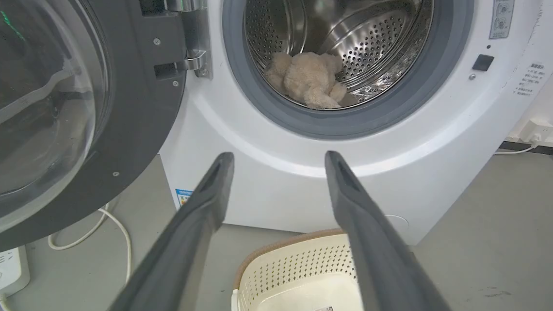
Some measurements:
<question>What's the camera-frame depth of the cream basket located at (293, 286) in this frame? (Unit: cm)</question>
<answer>About 54.1 cm</answer>
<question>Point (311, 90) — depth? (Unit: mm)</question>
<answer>About 500 mm</answer>
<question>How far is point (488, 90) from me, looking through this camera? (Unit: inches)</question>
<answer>About 13.9 in</answer>
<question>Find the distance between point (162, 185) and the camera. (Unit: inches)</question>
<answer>About 29.8 in</answer>
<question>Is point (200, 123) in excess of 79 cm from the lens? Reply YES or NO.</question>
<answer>NO</answer>
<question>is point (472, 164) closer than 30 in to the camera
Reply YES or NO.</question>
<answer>YES</answer>
